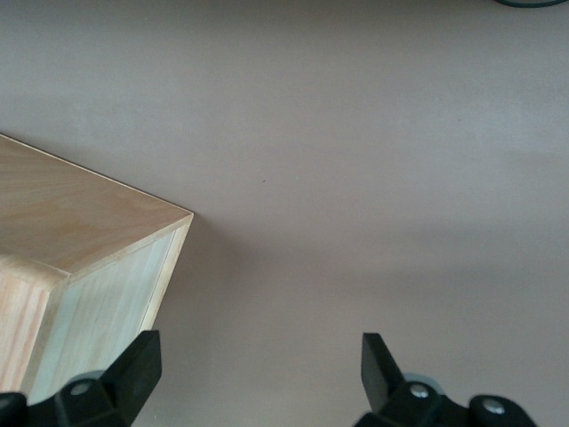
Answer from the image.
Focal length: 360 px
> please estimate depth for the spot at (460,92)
521mm
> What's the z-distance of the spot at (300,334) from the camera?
601mm
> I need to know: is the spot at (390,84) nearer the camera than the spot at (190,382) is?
yes
